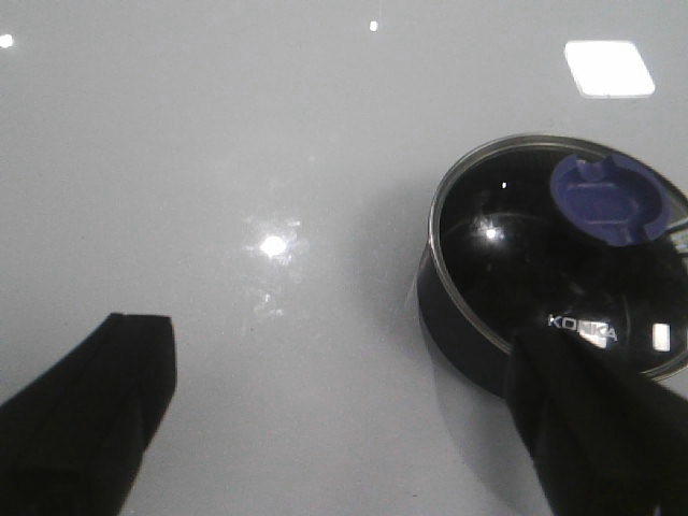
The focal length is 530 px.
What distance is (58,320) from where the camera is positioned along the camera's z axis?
371 mm

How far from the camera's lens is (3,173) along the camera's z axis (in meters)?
0.432

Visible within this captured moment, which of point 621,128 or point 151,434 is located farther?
point 621,128

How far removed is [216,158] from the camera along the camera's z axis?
448 millimetres

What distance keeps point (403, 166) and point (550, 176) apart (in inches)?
7.25

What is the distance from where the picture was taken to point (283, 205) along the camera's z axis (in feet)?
1.404

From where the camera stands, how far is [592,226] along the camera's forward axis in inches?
10.55

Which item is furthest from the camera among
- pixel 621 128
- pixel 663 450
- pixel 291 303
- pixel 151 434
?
pixel 621 128

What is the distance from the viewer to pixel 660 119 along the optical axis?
19.20 inches

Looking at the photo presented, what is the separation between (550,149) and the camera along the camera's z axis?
35.8 centimetres

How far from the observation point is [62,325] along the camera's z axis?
370mm

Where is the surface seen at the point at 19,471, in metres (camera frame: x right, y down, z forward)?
(-0.043, 0.031, 0.070)

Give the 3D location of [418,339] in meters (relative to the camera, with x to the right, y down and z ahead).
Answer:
(0.052, 0.075, 0.375)

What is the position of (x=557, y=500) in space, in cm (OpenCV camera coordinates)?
(3.4, 4.3, 8.5)

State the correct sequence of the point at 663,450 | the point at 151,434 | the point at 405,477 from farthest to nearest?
the point at 405,477 → the point at 151,434 → the point at 663,450

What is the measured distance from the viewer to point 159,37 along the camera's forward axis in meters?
0.522

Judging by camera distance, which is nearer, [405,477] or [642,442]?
[642,442]

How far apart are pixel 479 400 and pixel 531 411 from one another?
0.905 feet

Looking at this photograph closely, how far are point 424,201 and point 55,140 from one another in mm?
316

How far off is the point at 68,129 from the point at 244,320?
240 millimetres

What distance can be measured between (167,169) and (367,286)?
0.195 metres

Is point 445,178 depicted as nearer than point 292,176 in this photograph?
Yes

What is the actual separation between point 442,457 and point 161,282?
22.9 cm
